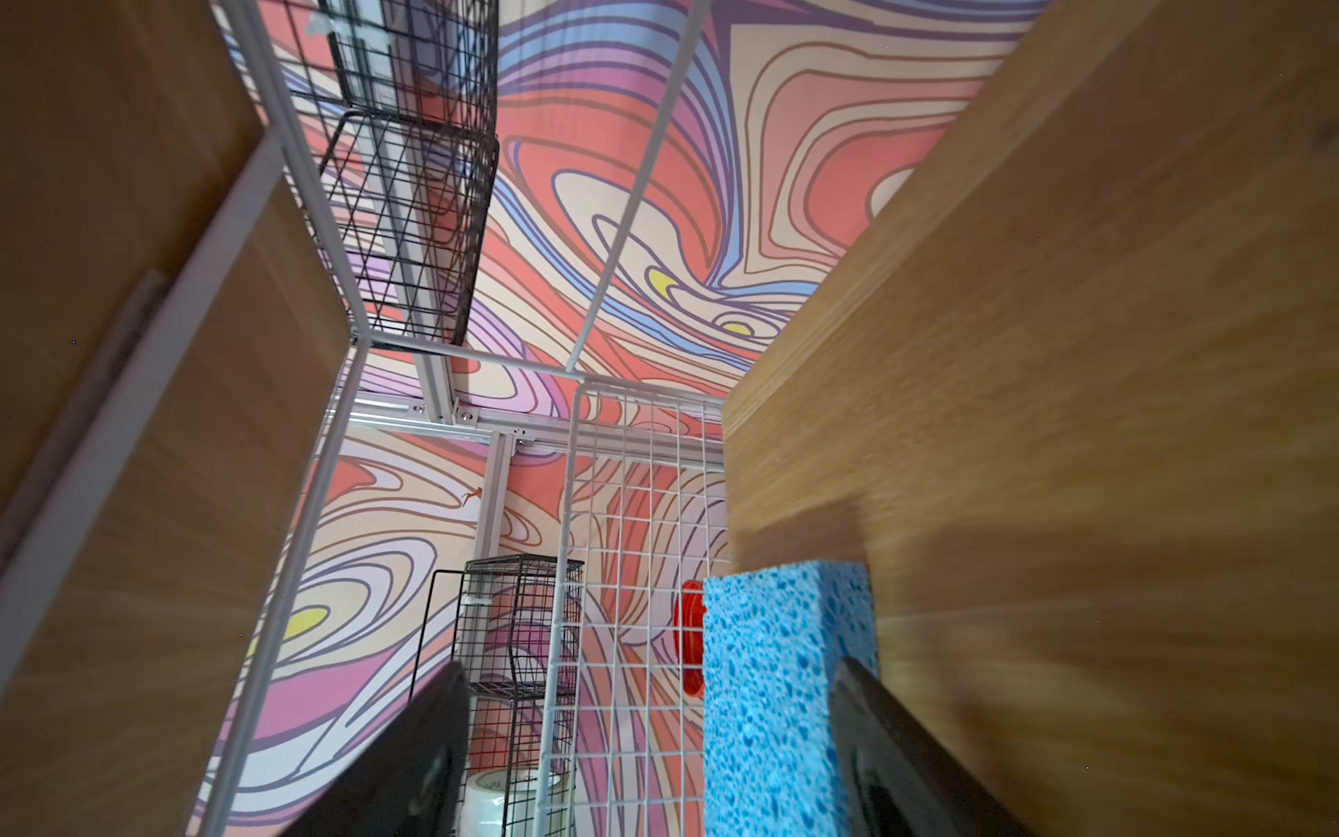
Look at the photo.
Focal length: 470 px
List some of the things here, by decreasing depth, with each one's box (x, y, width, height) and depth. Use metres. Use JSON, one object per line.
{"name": "black wire basket", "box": [453, 555, 131, 279], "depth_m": 0.567}
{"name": "blue sponge", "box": [704, 561, 174, 276], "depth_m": 0.127}

